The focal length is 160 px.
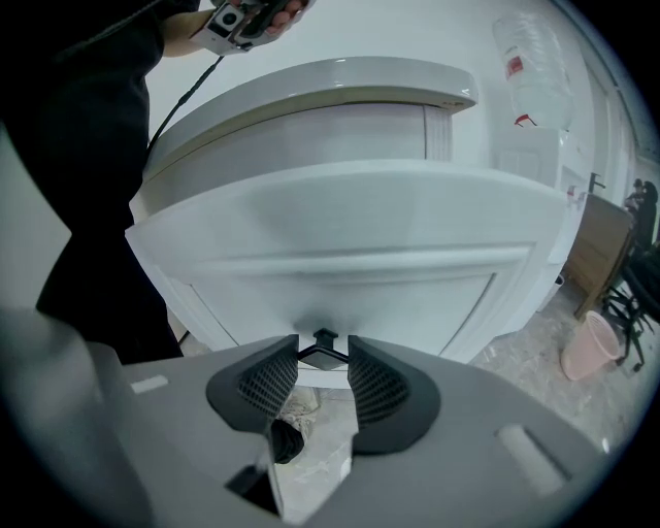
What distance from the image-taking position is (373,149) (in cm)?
16.9

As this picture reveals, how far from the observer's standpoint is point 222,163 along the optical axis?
0.645 ft

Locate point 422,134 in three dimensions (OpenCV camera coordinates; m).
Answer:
(0.131, -0.175, 0.158)

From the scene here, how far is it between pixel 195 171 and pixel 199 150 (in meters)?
0.040

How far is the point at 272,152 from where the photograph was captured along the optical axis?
0.624 ft

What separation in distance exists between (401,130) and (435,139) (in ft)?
0.176

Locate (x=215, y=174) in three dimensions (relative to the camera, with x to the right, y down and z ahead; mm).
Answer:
(-187, -145, 206)

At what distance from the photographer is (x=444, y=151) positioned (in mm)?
165

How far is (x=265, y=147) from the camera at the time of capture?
0.612 ft

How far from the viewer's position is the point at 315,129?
0.170 metres

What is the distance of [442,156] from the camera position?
169mm

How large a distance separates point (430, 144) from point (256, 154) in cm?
25.2

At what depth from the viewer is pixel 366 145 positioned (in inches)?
6.62
